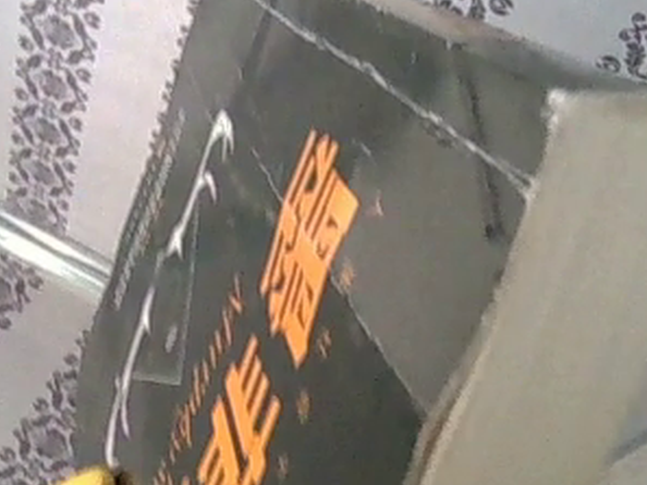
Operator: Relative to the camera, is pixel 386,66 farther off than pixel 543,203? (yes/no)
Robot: Yes
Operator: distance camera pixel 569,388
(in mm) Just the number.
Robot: 66
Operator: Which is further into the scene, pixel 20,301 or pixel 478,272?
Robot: pixel 20,301
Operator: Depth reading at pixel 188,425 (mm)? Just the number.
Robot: 141
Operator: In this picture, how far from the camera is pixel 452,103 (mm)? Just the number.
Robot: 79
